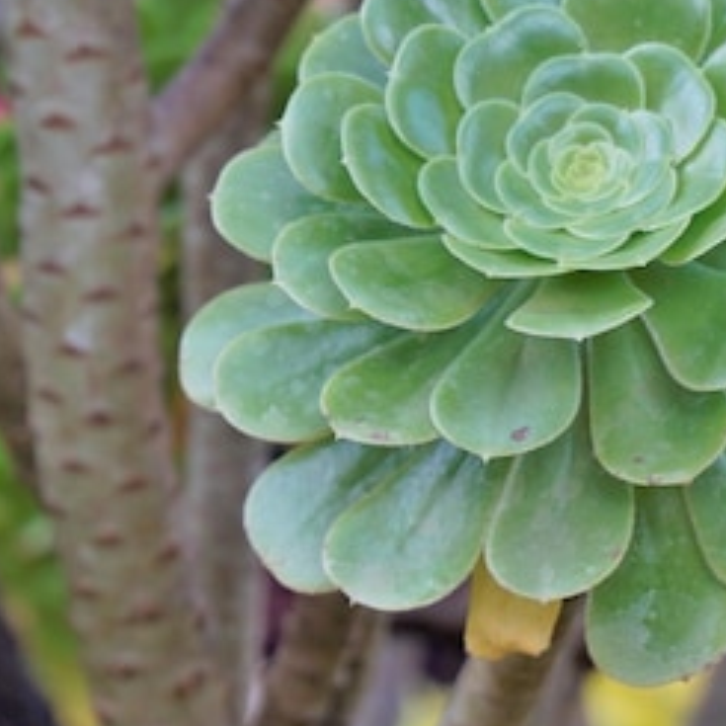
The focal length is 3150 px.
From where this photo was taken, how far away is the fleshy green leaf seen at x=662, y=603?

709 millimetres

